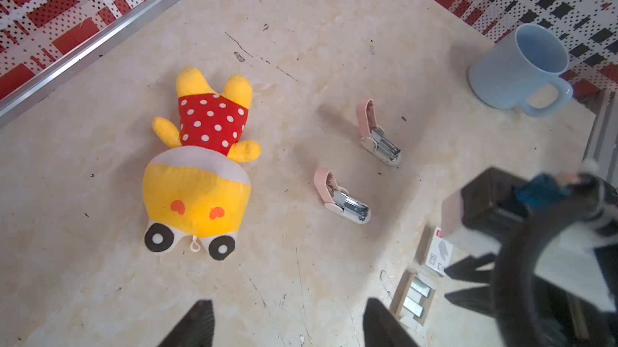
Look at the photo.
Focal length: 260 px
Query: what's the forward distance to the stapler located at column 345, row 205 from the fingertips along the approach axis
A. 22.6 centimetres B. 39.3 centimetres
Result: A. 22.6 centimetres
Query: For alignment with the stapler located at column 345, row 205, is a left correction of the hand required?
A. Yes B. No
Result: B. No
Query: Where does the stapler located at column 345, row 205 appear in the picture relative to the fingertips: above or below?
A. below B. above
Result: B. above
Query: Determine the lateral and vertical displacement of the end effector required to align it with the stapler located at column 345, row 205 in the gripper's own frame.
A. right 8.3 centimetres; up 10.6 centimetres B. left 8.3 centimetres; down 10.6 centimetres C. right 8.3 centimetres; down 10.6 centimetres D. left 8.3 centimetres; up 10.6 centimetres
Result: C. right 8.3 centimetres; down 10.6 centimetres
